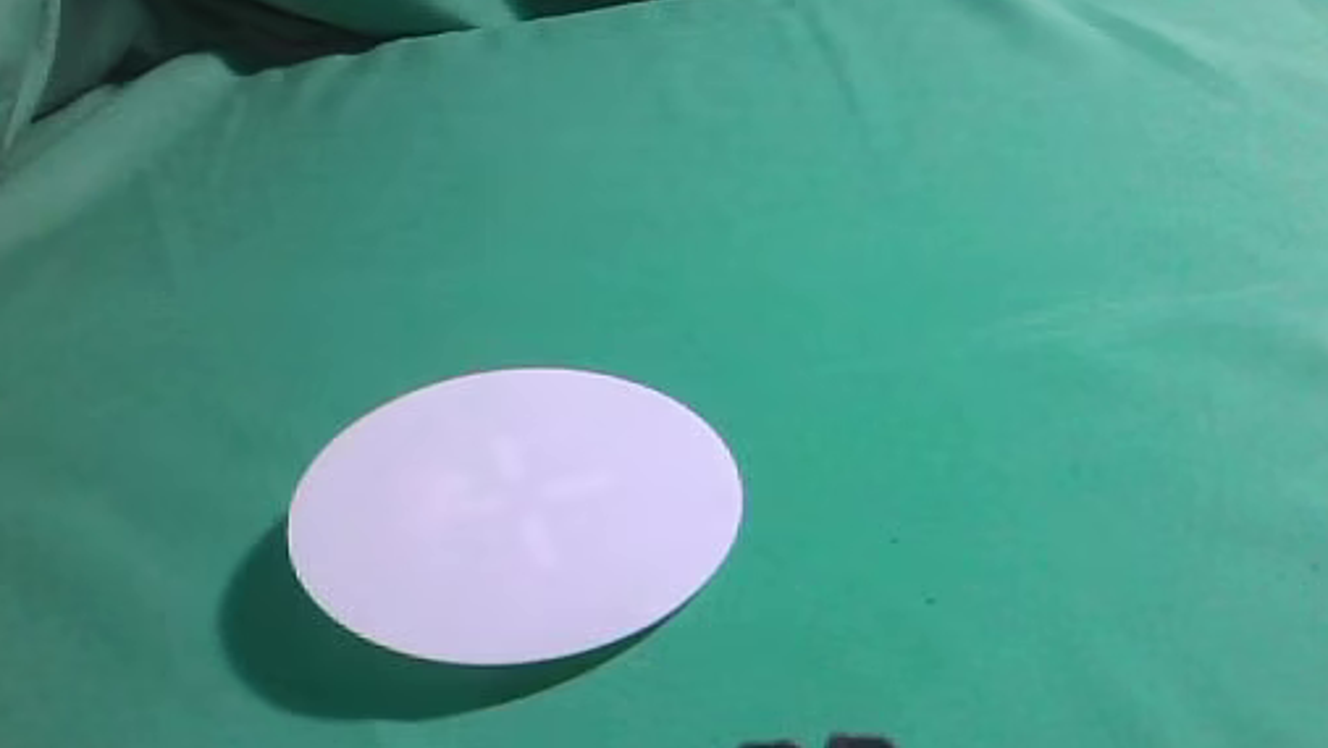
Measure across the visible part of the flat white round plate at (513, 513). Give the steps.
Physical span ≈ 11.7 cm
Edge pixels: (287, 533), (740, 500)
Span in the image = sqrt((740 - 287)^2 + (533 - 500)^2) = 454 px
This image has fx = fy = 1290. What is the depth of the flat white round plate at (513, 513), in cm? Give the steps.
Distance = focal length * physical span / span in the image = 1290 * 11.7 / 454 = 33.2 cm
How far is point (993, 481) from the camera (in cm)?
34.4
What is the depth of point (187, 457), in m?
0.390
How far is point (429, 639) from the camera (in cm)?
30.9
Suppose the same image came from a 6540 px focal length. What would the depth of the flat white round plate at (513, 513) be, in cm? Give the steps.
Distance = focal length * physical span / span in the image = 6540 * 11.7 / 454 = 168.5 cm
